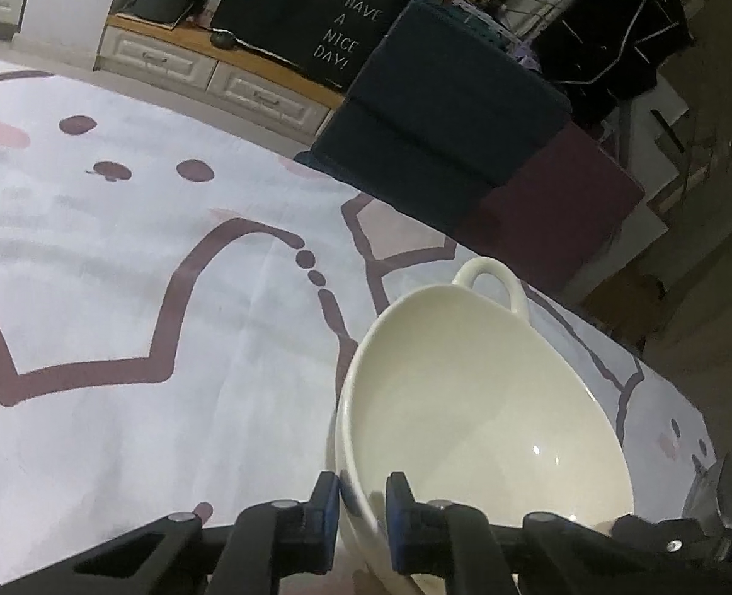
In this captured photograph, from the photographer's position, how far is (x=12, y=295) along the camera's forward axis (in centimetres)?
16.1

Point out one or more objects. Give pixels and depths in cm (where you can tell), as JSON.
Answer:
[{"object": "low wooden-topped cabinet", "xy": [213, 67], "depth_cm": 157.0}, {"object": "cream bowl", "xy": [490, 420], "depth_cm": 19.5}, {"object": "white patterned tablecloth", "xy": [80, 294], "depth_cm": 18.1}, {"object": "loop handle", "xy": [490, 281]}]

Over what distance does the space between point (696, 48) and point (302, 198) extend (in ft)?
6.48

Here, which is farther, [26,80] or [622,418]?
[622,418]

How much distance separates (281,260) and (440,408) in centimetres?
12.4

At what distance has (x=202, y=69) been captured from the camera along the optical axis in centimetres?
157.3

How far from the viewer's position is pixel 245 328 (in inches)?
8.55

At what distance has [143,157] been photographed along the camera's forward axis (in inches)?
9.97

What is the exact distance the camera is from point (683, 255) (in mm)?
2464

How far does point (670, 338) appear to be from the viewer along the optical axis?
8.025 feet

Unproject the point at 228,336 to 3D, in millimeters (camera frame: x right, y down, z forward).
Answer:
(-63, 17, 209)

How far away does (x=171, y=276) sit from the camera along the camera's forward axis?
21.3cm

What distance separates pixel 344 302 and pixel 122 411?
13.8cm

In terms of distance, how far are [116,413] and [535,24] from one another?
180.5 centimetres

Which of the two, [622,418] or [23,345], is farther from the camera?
[622,418]

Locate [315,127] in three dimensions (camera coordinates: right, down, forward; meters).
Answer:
(-0.194, -0.680, 1.783)

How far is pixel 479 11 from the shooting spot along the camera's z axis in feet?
4.78

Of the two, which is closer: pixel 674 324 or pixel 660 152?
pixel 660 152
